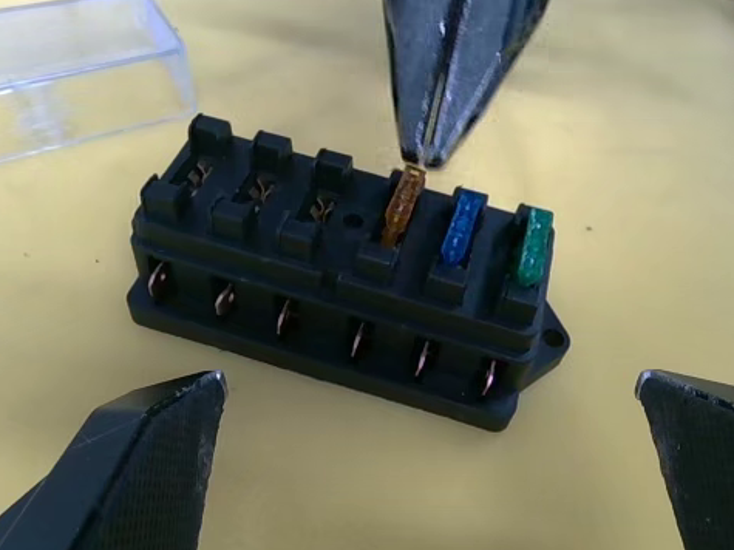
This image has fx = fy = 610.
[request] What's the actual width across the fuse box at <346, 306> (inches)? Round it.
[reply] 2 in
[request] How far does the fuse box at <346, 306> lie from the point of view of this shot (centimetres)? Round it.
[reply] 13 cm
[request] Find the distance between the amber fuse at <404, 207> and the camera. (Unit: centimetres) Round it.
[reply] 13 cm
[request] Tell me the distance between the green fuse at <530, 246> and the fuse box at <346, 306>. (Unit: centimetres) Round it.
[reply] 4 cm
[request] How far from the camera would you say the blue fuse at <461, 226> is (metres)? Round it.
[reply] 0.13 m
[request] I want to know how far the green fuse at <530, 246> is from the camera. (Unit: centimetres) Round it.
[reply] 13 cm
